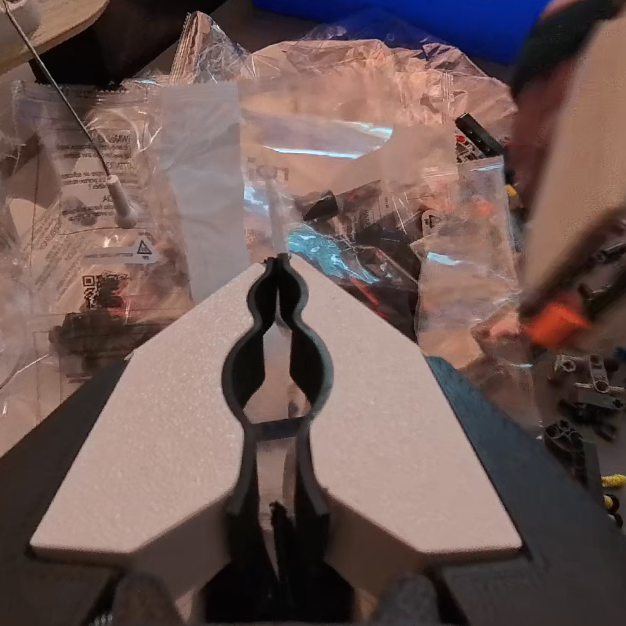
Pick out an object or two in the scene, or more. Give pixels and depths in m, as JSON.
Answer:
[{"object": "orange beam", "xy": [552, 324], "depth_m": 0.109}]

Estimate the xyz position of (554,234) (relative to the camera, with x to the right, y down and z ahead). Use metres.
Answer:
(0.050, -0.016, 0.111)

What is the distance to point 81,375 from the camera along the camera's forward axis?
27.0 centimetres

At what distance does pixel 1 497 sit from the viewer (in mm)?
67

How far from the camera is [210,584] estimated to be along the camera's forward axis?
0.716 ft

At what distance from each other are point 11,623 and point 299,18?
1.814ft

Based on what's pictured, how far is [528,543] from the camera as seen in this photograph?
0.07 metres

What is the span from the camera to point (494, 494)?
72 millimetres

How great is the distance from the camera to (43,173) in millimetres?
275

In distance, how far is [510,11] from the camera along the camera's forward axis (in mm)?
422

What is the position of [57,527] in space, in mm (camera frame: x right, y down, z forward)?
(-34, 28, 64)

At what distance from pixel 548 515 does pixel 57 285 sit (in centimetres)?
27.8

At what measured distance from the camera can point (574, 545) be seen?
0.07m

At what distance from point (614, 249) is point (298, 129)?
207 millimetres
